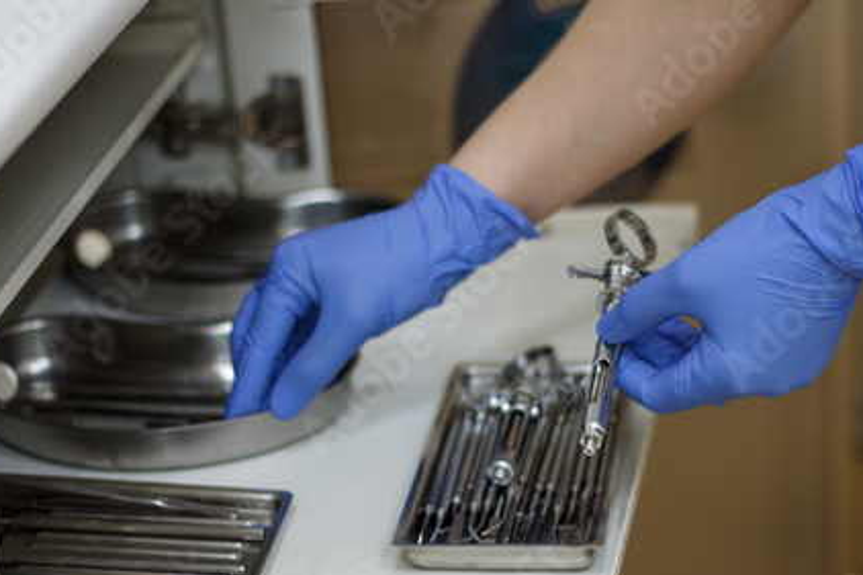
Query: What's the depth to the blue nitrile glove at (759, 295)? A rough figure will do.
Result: About 116cm.
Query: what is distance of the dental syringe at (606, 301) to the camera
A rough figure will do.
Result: About 123cm.
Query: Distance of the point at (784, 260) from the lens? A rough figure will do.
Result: About 116cm.
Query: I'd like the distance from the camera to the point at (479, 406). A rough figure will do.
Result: About 132cm.
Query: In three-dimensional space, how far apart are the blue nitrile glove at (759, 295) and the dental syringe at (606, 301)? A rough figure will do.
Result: About 11cm.
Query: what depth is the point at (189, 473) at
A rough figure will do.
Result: About 127cm.
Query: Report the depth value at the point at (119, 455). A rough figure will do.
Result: About 126cm.
